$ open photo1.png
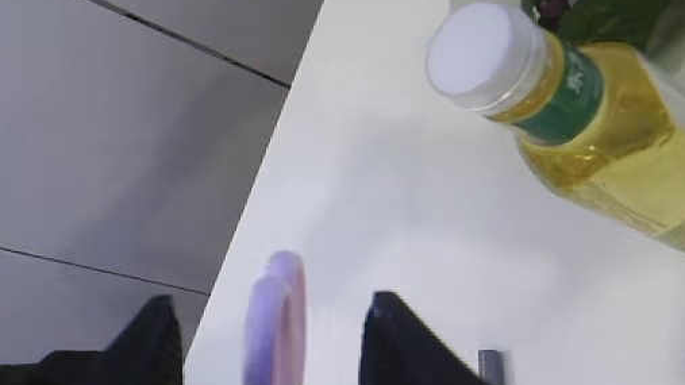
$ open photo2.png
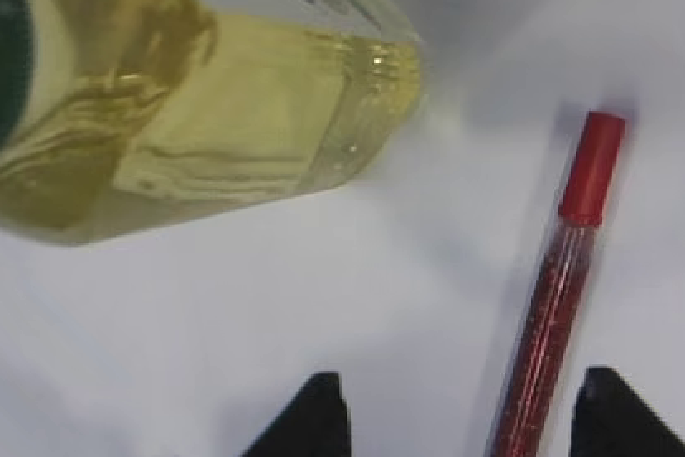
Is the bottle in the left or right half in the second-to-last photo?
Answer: right
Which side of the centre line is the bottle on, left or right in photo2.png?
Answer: left
